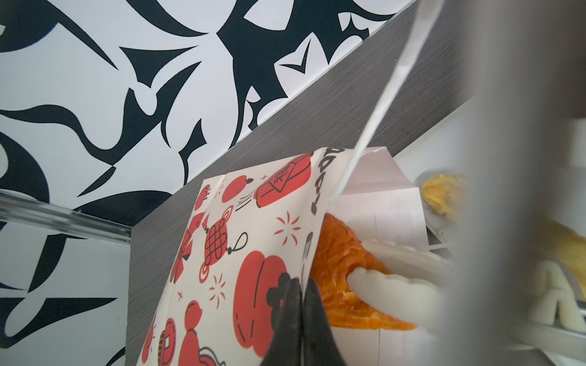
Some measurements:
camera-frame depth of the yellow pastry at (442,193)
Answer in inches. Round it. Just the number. 9
